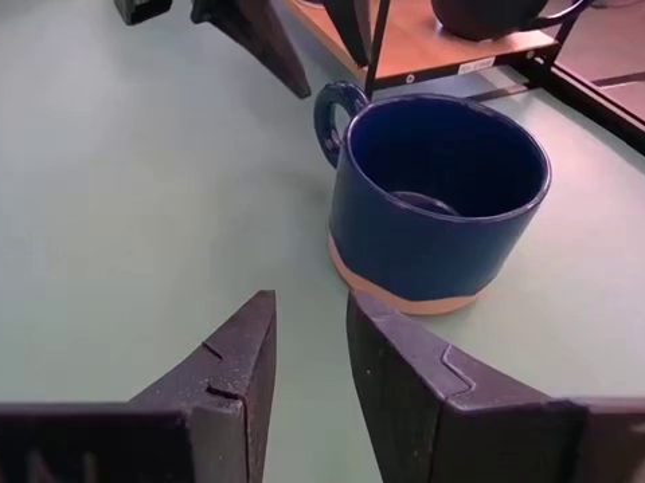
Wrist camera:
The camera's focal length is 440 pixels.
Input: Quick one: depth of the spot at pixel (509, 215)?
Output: 20.5 cm.
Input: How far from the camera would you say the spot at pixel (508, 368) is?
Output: 24.5 cm.
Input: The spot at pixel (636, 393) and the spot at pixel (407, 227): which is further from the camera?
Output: The spot at pixel (636, 393).
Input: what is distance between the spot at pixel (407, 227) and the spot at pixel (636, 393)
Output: 15.5 cm.
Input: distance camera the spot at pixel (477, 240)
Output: 21.3 cm.
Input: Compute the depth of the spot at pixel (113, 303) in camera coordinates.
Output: 24.5 cm.
